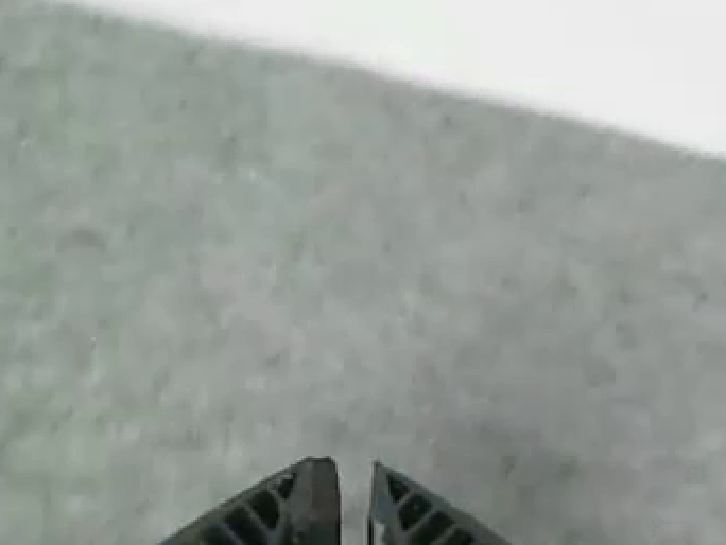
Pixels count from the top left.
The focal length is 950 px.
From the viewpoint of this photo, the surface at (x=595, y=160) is 376 millimetres away.
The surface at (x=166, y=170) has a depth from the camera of 321 millimetres.
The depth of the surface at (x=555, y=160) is 370 millimetres.
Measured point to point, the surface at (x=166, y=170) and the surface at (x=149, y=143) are 12 millimetres apart.
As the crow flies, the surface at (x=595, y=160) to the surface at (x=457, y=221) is 72 millimetres.
